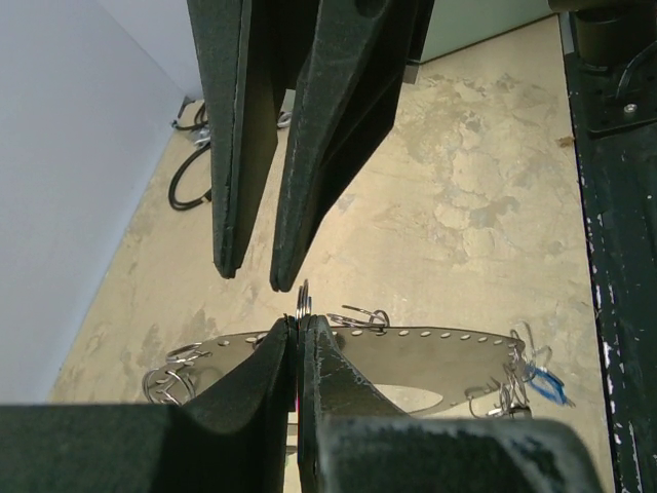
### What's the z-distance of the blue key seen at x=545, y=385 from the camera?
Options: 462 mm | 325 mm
325 mm

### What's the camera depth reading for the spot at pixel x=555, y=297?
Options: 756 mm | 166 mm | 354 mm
354 mm

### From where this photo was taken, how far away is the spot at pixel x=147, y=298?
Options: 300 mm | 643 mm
643 mm

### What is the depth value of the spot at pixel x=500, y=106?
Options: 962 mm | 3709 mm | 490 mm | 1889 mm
490 mm

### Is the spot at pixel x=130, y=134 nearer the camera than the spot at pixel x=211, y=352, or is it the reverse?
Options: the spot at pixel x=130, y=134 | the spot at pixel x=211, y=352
the spot at pixel x=211, y=352

